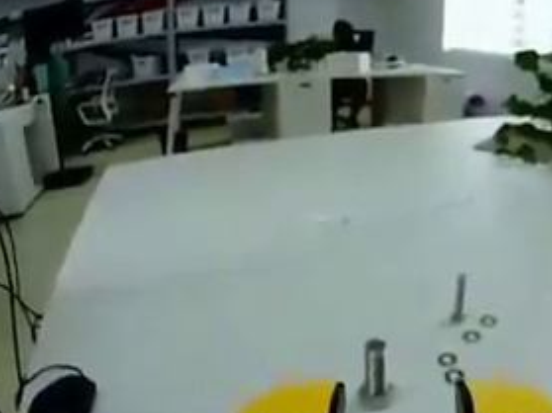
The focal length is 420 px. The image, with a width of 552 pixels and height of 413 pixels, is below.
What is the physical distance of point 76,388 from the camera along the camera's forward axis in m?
0.365

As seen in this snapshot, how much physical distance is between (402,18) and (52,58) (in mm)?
4103

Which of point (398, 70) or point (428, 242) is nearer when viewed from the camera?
point (428, 242)

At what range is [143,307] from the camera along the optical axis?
20.41 inches

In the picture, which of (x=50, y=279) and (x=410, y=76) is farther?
(x=410, y=76)

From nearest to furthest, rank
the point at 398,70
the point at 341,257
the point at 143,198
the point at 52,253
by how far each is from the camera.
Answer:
the point at 341,257, the point at 143,198, the point at 52,253, the point at 398,70

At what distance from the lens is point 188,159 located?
113.5 cm

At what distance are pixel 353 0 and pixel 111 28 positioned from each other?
321.0 cm

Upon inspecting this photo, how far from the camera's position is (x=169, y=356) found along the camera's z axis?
1.412ft

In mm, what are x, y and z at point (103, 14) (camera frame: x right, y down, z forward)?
(-2346, -2326, 4630)

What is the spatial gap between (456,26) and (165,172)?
3842 millimetres

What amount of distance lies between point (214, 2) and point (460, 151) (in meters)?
4.662

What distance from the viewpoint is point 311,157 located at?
1.049 metres

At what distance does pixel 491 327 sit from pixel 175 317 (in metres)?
0.372

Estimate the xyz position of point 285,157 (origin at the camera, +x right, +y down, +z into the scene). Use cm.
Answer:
(2.4, -12.6, 107.8)

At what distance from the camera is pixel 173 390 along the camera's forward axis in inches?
15.16

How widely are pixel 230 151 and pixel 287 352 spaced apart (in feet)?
2.691

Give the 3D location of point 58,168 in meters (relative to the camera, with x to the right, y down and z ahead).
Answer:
(-2.047, -0.317, 3.485)

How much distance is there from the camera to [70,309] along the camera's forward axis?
0.523 meters

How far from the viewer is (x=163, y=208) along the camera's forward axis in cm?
81.8

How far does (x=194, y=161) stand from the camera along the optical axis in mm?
1116

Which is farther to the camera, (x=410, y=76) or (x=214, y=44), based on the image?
(x=214, y=44)

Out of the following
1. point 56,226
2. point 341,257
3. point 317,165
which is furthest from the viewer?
point 56,226
